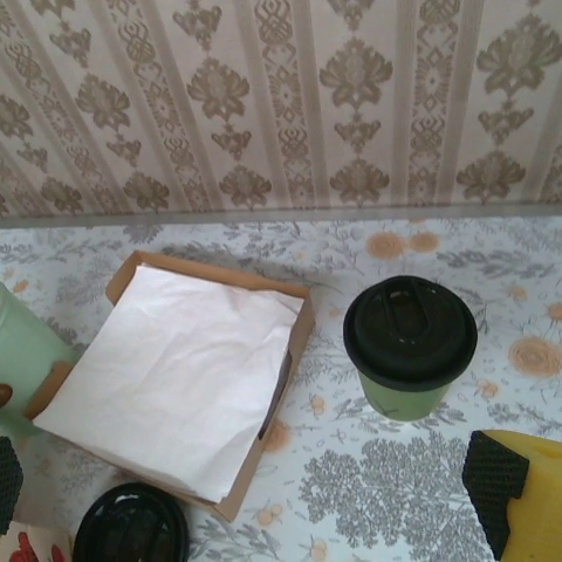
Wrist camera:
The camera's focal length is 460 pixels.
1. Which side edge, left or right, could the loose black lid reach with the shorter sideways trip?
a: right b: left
b
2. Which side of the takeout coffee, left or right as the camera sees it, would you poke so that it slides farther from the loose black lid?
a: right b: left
b
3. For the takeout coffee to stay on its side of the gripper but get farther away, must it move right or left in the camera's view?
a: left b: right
b
